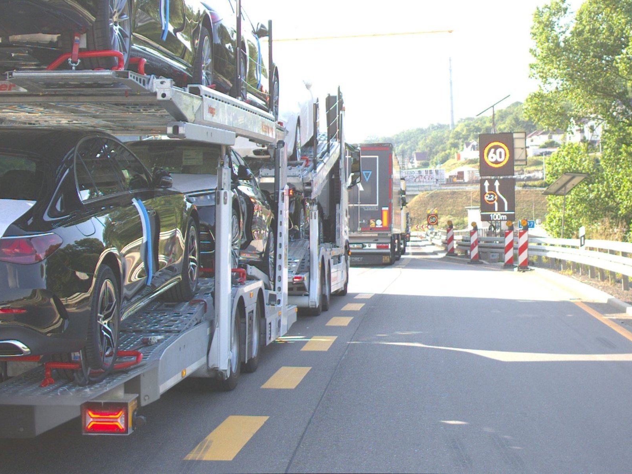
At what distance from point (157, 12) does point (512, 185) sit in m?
44.5

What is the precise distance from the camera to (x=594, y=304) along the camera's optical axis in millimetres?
22411

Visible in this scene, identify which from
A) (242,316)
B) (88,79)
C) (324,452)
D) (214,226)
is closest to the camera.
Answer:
(88,79)

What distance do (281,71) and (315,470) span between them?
9.10 meters

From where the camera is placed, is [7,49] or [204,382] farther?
[204,382]

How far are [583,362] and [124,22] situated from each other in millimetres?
7453

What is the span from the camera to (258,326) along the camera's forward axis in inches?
482

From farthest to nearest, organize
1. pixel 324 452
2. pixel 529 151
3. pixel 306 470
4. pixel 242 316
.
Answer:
pixel 529 151
pixel 242 316
pixel 324 452
pixel 306 470

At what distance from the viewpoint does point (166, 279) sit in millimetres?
11122

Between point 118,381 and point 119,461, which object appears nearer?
point 118,381

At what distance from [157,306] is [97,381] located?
307 cm

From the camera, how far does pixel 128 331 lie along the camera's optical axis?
31.9 ft

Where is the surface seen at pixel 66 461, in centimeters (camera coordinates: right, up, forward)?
(-128, -114, 696)

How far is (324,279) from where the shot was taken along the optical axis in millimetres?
19138

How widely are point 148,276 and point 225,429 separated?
124 centimetres

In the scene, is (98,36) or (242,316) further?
(242,316)

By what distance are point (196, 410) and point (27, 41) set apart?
3.66 m

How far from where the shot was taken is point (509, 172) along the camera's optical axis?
52.7 metres

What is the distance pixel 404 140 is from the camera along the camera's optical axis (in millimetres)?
44061

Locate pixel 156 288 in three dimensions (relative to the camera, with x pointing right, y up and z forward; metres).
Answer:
(-1.28, -0.41, 10.91)

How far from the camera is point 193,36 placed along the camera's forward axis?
11424 millimetres

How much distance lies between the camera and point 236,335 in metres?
10.9

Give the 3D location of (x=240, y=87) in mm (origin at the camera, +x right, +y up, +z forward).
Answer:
(-624, 1233, 11240)
